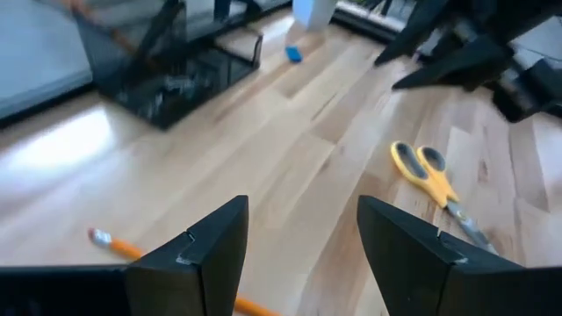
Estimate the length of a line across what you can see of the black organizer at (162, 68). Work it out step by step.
Actual size ≈ 22.0 cm
Edges: (90, 64), (258, 64)
Apparent size = 258 - 90 = 168 px
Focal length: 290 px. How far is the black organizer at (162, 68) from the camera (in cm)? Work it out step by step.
Depth = focal length × actual size / apparent size = 290 × 22.0 / 168 = 38.0 cm
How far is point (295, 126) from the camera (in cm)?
36.8
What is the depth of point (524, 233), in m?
0.315
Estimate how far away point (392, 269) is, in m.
0.082
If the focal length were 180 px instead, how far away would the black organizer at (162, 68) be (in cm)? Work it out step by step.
Depth = focal length × actual size / apparent size = 180 × 22.0 / 168 = 23.6 cm
